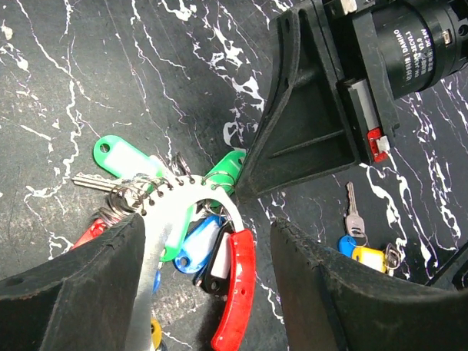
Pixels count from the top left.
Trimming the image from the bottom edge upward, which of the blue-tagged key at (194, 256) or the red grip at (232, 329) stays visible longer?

the blue-tagged key

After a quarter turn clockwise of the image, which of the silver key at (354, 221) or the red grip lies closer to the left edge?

the red grip

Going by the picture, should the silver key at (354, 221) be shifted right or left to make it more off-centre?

right

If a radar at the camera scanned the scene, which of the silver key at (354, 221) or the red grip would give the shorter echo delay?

the red grip

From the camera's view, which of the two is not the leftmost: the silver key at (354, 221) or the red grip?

the silver key

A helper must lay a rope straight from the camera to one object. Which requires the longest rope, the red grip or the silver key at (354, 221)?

the silver key

